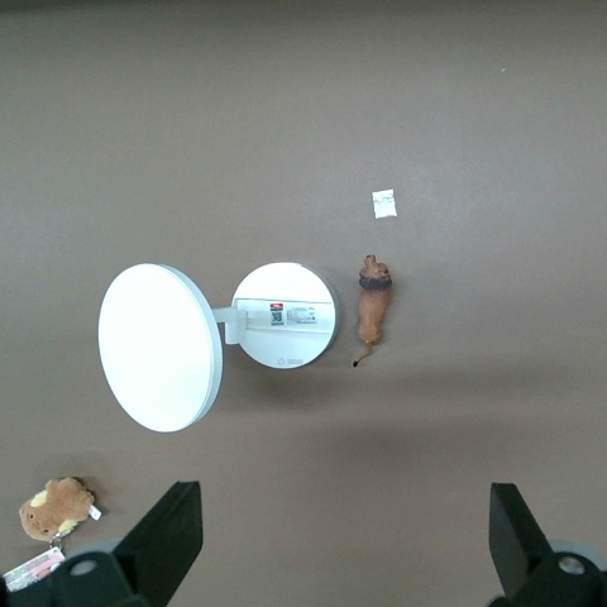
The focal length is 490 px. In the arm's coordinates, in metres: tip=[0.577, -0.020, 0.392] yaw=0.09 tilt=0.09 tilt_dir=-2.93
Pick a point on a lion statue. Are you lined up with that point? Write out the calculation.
Lion statue: pixel (374, 314)
Spot straight below the gripper: (399, 328)
Error right in the image ≈ -0.024 m
Error up in the image ≈ 0.021 m
Image right, in the arm's axes = (cos(yaw), sin(yaw)) = (cos(0.09), sin(0.09)) = (0.996, 0.090)
Image up, in the arm's axes = (-sin(yaw), cos(yaw)) = (-0.090, 0.996)
Move = error right × image right + error up × image up = -0.024 × (0.996, 0.090) + 0.021 × (-0.090, 0.996) = (-0.026, 0.019) m
New position = tip + move = (0.577, -0.020) + (-0.026, 0.019) = (0.551, -0.001) m
Length of the move = √((-0.026)² + 0.019²) = 0.032 m
Lined up (within 0.02 m)? 0.032 ≥ 0.02, so no
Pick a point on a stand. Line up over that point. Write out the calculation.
Stand: pixel (283, 316)
Spot straight below the gripper: (399, 328)
Error right in the image ≈ -0.128 m
Error up in the image ≈ 0.018 m
Image right, in the arm's axes = (cos(yaw), sin(yaw)) = (cos(0.09), sin(0.09)) = (0.996, 0.090)
Image up, in the arm's axes = (-sin(yaw), cos(yaw)) = (-0.090, 0.996)
Move = error right × image right + error up × image up = -0.128 × (0.996, 0.090) + 0.018 × (-0.090, 0.996) = (-0.129, 0.006) m
New position = tip + move = (0.577, -0.020) + (-0.129, 0.006) = (0.448, -0.014) m
Length of the move = √((-0.129)² + 0.006²) = 0.129 m
Lined up already (within 0.02 m)? 0.129 ≥ 0.02, so no
